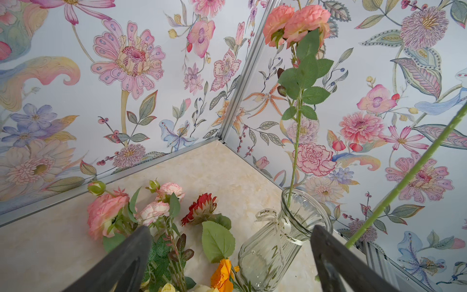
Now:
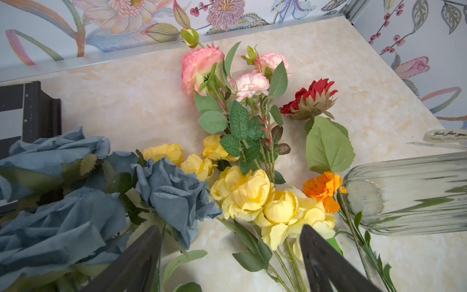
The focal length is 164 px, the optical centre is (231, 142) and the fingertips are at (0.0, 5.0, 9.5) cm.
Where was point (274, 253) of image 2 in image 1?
out of view
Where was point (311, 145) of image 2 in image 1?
[207, 243]
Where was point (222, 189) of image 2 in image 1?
out of view
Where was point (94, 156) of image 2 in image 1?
out of view
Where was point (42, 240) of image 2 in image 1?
out of view
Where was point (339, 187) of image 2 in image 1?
[232, 267]
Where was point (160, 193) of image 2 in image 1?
out of view
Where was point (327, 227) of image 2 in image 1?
out of view
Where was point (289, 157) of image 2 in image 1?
[196, 258]
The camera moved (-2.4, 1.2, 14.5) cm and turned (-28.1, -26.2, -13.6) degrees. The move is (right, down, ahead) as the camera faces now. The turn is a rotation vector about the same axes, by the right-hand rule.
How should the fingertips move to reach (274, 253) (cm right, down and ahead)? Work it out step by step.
Match in image 1: out of view, so can't triangulate
Estimated depth: about 21.2 cm
Right of the camera: about 5.6 cm
Down from the camera: about 13.5 cm
From the fingertips = (right, down, depth) - fingertips = (5.6, 13.5, 21.2) - (0.0, 5.0, 9.5) = (5.6, 8.5, 11.7) cm
If I closed now, would that point be between the fingertips? no
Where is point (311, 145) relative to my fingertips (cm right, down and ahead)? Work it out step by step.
Match in image 1: (207, 243)
Lens distortion: small
Corrected for the turn = (207, 243) rotated by (28.1, 26.2, 13.6) degrees = (271, 154)
Parallax in x = 271 - 311 = -40 px
Pixels from centre = 271 - 231 = 40 px
Depth = (focal length * move right - pixels from centre * move ahead) / parallax = (164 * (-2.4) - 40 * 14.5) / (-40) = (-393.6 - 580) / (-40) = -973.6 / (-40) = 24.3 cm
Right of the camera = (x - centre x) * depth / focal length = (311 - 231) * 24.3 / 164 = 11.9 cm
Down from the camera = (y - centre y) * depth / focal length = (145 - 142) * 24.3 / 164 = 0.4 cm
From the fingertips = (right, down, depth) - fingertips = (11.9, 0.4, 24.3) - (0.0, 5.0, 9.5) = (11.9, -4.6, 14.8) cm
If I closed now, would that point be between the fingertips? no
